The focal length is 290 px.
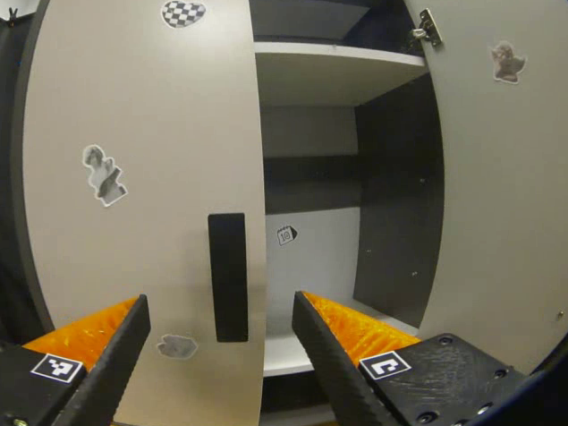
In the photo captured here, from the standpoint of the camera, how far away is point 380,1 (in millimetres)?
319

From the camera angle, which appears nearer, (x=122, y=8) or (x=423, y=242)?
(x=122, y=8)

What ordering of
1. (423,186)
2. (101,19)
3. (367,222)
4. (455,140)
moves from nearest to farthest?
(101,19), (455,140), (423,186), (367,222)

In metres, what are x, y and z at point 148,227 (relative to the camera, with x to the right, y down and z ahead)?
(-0.122, 0.018, 0.241)

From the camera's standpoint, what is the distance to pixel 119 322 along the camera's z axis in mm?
114

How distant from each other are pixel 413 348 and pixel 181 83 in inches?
10.95

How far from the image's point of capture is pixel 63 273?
0.225m

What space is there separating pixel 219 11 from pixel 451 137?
0.312 m

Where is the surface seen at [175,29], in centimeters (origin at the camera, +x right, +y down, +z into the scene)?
(-10.0, -20.6, 21.5)

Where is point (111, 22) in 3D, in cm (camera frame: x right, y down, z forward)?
(-17.0, -22.2, 19.2)

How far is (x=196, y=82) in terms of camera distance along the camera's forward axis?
231 millimetres

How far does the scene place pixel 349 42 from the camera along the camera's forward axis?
1.524 feet

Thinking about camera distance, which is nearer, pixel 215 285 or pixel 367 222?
pixel 215 285

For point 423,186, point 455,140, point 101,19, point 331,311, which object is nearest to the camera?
point 331,311

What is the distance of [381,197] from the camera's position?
0.496 meters

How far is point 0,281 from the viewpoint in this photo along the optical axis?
1.724 ft

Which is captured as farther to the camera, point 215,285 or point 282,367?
point 282,367

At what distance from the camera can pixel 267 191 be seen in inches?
21.34

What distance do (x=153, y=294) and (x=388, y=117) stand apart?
0.447m

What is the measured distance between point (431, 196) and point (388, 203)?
121 millimetres

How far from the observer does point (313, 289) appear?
1.962 ft

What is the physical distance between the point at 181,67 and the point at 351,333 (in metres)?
0.272

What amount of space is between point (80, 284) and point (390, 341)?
281mm
